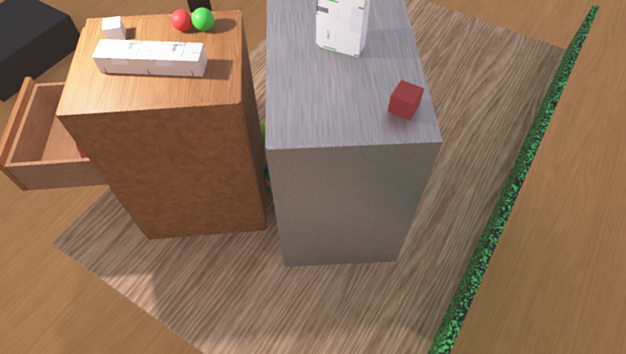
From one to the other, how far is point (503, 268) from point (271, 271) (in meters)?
1.420

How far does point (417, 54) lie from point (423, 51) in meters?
0.794

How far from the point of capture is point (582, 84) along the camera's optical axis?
276.3 cm

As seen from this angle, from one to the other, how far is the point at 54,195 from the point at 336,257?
1.895 m

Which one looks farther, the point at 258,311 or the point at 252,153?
the point at 258,311

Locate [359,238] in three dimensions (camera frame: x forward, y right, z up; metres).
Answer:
(1.009, 0.108, -0.141)

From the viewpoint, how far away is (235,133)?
2.754ft

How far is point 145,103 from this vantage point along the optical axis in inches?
30.43

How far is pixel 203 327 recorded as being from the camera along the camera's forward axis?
1.045 meters

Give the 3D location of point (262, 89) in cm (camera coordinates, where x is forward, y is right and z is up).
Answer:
(147.5, -17.0, 29.4)

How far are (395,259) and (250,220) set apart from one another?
385 mm

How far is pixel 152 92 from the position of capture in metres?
0.788

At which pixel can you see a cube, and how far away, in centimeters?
(405, 99), 71.3 centimeters

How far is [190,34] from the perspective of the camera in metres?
0.875

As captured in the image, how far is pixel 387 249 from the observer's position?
1069 mm

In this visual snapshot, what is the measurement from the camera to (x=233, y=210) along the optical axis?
3.549 feet

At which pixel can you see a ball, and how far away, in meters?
[181, 20], 0.850 meters

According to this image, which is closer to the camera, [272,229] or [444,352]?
[444,352]

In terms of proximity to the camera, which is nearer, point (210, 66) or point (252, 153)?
point (210, 66)
